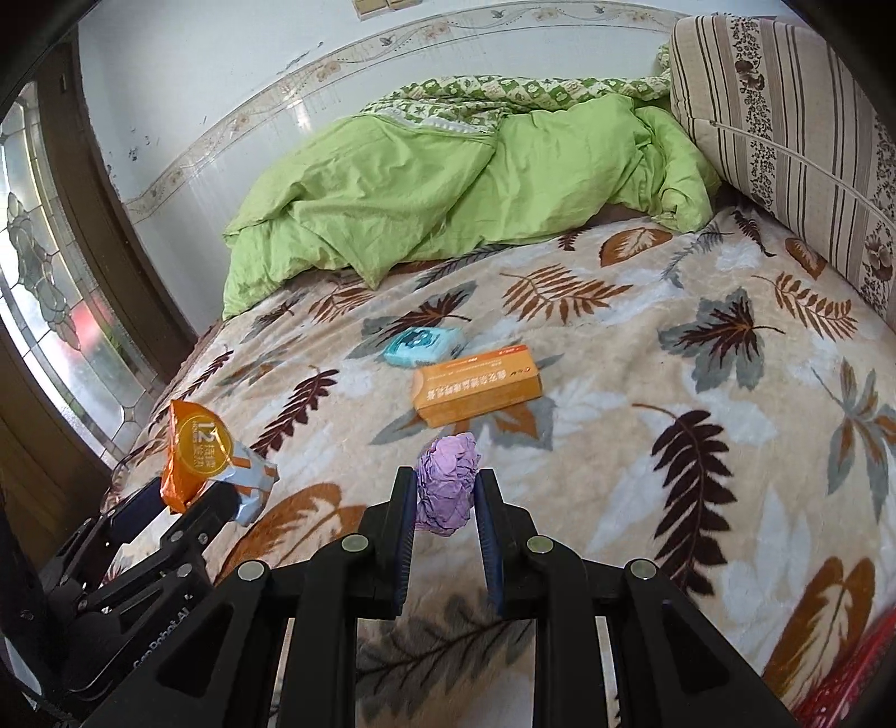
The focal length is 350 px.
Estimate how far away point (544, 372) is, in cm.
29.2
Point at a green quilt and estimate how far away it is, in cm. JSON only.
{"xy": [443, 168], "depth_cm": 51.4}
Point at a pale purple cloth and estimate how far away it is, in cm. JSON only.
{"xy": [446, 469], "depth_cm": 11.5}
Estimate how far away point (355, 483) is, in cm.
26.4
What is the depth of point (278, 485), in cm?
28.2
